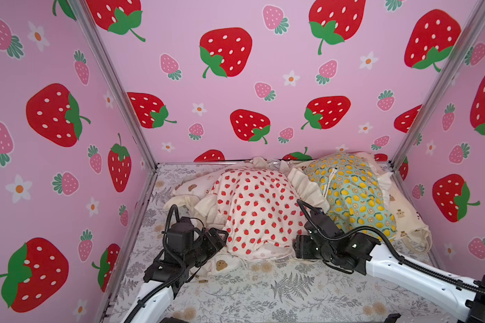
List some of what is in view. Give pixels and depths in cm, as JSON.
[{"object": "cream animal print pillow", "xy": [411, 227], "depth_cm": 93.3}]
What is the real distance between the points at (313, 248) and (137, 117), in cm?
88.9
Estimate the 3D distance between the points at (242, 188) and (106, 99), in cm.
59.1
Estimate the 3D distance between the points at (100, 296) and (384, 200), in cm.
103.1
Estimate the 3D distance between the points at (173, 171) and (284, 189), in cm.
59.1
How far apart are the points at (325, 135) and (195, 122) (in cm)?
58.2
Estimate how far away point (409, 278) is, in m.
0.484
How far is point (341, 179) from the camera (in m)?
0.865
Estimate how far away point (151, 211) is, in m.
1.068
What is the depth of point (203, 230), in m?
0.677
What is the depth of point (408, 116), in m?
1.079
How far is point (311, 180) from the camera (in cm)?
94.8
